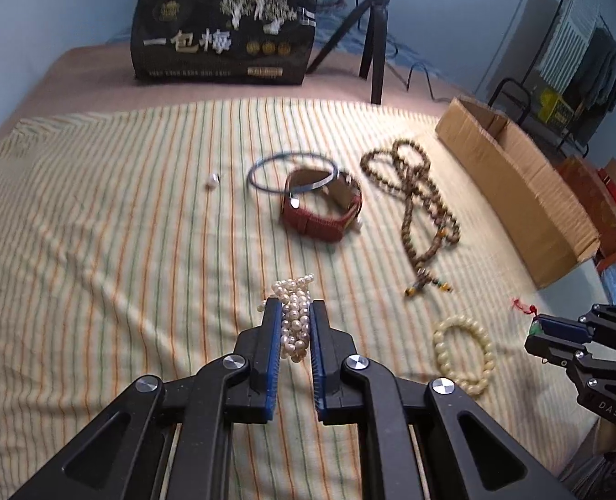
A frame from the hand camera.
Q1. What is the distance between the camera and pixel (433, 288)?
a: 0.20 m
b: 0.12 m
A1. a: 0.20 m

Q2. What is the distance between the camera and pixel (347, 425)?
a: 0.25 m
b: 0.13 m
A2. b: 0.13 m

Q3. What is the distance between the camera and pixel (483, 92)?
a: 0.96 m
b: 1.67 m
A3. b: 1.67 m

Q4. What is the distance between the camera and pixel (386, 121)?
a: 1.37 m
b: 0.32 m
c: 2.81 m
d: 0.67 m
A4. b: 0.32 m

